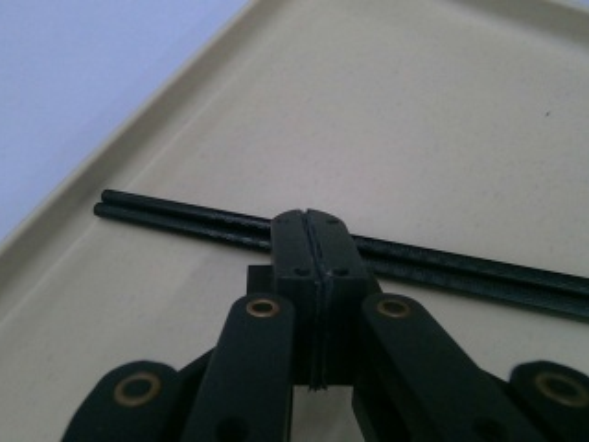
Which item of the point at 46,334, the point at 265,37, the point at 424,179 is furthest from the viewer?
the point at 265,37

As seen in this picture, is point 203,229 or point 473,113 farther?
point 473,113

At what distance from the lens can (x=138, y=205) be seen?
120 millimetres

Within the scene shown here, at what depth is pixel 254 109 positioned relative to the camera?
0.14 m

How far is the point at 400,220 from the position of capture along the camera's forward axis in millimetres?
122

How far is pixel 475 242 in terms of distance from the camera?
0.393ft

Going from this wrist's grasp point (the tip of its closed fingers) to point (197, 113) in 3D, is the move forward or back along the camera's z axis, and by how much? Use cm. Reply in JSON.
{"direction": "forward", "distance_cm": 2.4}

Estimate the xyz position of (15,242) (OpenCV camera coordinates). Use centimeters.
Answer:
(-7.8, 0.6, 10.6)

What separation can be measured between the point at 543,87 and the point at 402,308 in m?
0.12

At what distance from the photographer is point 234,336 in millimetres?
60

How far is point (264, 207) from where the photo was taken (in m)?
0.12

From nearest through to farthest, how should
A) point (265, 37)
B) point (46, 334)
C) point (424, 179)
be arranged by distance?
point (46, 334) < point (424, 179) < point (265, 37)

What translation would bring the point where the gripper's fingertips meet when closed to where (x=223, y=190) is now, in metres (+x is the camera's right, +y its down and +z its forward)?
(-0.023, -0.017, 0.011)

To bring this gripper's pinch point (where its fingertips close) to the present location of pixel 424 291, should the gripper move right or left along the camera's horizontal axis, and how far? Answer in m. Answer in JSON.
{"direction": "right", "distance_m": 0.034}

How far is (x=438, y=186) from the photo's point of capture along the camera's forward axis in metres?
0.13

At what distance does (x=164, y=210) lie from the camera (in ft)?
0.39

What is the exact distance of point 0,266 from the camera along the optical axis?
0.342 ft

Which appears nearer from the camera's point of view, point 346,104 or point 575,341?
point 575,341

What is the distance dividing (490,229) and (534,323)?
28 millimetres

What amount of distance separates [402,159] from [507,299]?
5.1 cm

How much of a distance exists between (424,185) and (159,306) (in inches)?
3.44

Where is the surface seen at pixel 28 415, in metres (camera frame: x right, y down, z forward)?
(-0.068, 0.050, 0.096)

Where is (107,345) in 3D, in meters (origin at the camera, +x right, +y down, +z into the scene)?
(-0.051, 0.034, 0.104)

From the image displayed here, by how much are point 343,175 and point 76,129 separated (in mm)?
96

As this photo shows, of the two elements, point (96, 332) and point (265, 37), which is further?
point (265, 37)

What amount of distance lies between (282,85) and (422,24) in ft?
0.20

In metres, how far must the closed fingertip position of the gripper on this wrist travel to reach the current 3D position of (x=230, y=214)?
0.02
